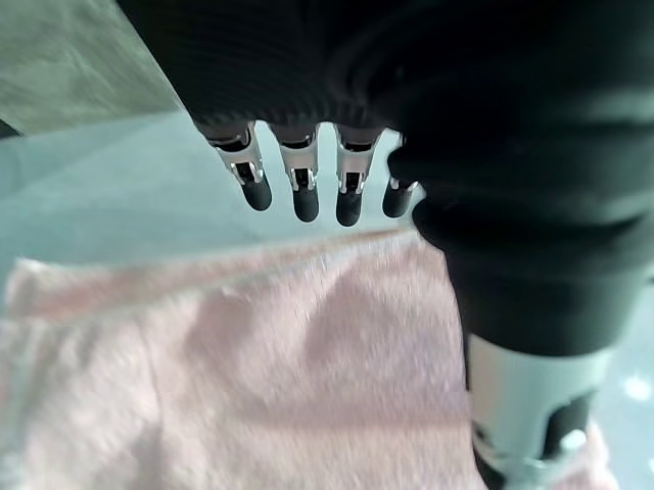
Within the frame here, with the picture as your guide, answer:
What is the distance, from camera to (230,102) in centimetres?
8.0

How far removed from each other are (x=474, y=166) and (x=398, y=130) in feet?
0.064

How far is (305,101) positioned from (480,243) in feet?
0.170

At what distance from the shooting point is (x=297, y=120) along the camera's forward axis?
0.085m

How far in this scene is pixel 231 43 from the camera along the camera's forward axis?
65 mm

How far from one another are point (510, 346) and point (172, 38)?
3.76 inches

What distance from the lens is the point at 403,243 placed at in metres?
0.278

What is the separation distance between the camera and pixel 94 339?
0.837ft

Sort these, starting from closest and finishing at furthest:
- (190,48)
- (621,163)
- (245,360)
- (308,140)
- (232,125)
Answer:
(621,163), (190,48), (232,125), (308,140), (245,360)

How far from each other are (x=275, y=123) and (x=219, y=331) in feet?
0.687

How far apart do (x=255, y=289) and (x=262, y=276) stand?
0.041 ft

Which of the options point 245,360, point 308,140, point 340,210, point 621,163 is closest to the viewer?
point 621,163

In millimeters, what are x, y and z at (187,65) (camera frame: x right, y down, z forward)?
(-33, -45, 72)

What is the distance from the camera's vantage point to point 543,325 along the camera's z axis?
0.059 meters

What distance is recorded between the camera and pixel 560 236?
51 mm

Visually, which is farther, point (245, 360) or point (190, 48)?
point (245, 360)

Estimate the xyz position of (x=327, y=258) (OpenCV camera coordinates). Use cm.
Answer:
(-0.5, -0.4, 27.6)

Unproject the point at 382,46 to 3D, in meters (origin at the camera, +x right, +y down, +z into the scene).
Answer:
(0.008, -0.036, 0.053)

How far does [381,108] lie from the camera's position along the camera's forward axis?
6.3cm

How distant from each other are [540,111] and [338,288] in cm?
22.6

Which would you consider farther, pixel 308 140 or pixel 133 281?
pixel 133 281

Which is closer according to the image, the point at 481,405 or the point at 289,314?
the point at 481,405

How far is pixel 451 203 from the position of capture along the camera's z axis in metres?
0.064
